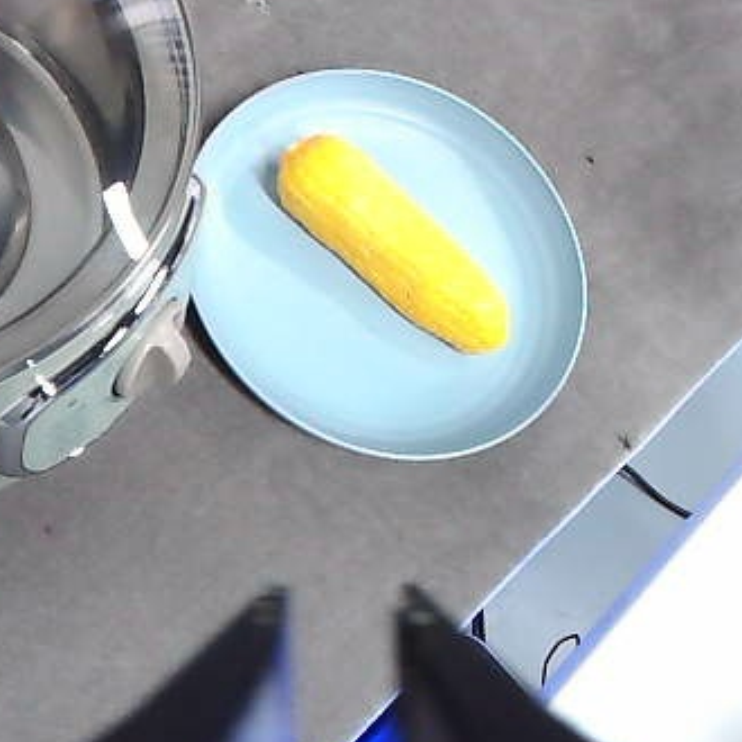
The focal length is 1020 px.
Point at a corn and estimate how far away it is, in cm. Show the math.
Position in the image: (333, 187)
Edge pixels: (289, 148), (503, 343)
Apparent span = sqrt((503 - 289)**2 + (343 - 148)**2) = 290 px
True span ~ 13.3 cm
Depth = focal length * true span / apparent span = 1020 * 13.3 / 290 = 46.8 cm
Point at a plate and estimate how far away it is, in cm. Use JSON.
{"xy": [304, 331], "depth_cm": 47.0}
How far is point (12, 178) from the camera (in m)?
0.41
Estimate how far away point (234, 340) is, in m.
0.46
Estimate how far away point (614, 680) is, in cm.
47.1
